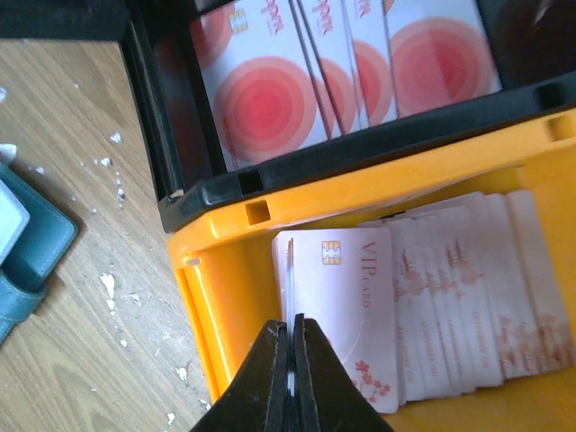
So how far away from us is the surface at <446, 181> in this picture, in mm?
Maybe 108 mm.
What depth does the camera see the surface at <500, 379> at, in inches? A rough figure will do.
Looks like 6 in.
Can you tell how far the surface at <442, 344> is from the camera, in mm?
Close to 163 mm.
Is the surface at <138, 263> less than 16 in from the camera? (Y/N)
Y
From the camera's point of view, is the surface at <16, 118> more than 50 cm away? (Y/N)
N
